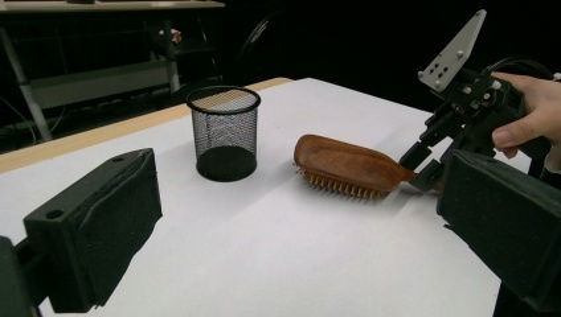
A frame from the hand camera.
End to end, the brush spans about 130 millimeters.
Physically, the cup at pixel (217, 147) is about 128 millimeters in length.
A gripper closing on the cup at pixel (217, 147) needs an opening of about 75 millimeters.
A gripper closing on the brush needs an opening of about 61 millimeters.
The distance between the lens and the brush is 346 millimeters.
